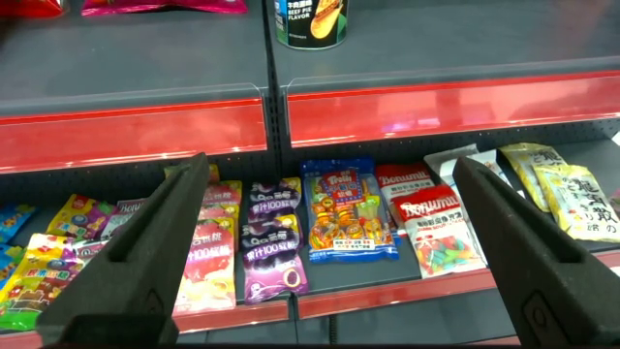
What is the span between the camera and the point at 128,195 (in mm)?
700

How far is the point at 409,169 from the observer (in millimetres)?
733

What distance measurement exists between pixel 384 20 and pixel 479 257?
1.556 ft

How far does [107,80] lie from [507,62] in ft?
1.027

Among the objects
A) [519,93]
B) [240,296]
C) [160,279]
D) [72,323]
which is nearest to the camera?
[72,323]

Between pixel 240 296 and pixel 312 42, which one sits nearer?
pixel 312 42

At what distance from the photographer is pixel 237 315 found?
1.787ft

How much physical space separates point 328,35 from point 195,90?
4.82 inches

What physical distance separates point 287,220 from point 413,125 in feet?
1.370

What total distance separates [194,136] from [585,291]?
22.7cm

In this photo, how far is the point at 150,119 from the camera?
22.6cm

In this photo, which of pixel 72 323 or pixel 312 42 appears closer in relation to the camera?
pixel 72 323

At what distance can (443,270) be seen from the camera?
577 millimetres

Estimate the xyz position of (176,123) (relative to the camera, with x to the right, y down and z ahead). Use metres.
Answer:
(-0.098, -0.042, 0.229)

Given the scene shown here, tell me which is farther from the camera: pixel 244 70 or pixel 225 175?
pixel 225 175

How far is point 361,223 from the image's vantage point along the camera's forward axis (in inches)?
23.82

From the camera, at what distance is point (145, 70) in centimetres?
25.2

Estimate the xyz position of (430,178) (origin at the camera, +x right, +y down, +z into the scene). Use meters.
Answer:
(0.261, -0.005, 0.696)

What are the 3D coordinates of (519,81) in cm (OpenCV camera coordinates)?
(16.1, -7.7, 24.4)

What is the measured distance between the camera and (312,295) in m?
0.551

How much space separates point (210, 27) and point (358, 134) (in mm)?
193

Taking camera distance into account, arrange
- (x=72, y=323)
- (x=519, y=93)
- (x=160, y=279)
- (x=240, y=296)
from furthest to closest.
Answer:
1. (x=240, y=296)
2. (x=519, y=93)
3. (x=160, y=279)
4. (x=72, y=323)

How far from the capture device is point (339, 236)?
0.586 meters
